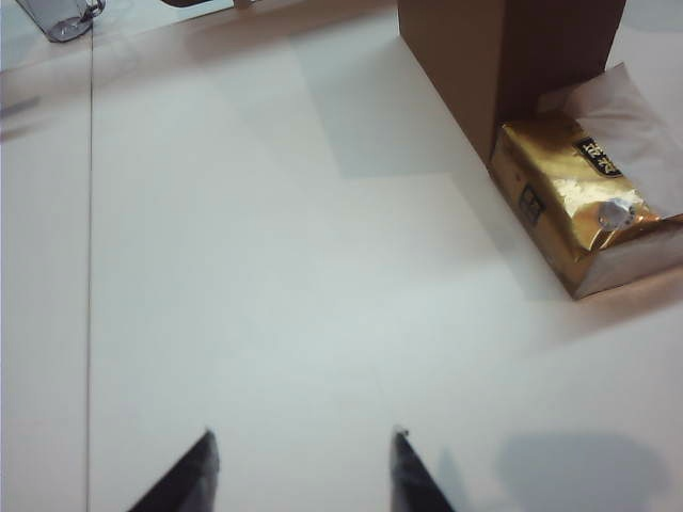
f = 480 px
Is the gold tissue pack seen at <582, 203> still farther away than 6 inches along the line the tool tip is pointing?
Yes
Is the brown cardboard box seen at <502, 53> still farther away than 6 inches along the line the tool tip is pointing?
Yes
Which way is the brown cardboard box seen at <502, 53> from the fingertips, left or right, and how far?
Right 4.4 inches
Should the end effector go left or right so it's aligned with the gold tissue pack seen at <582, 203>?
Right
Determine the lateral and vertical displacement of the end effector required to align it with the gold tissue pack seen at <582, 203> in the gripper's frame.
Right 6.3 inches; down 1.8 inches
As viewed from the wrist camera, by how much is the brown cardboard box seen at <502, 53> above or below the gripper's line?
Up 1.6 inches
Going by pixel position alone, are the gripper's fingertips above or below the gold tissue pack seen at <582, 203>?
Below
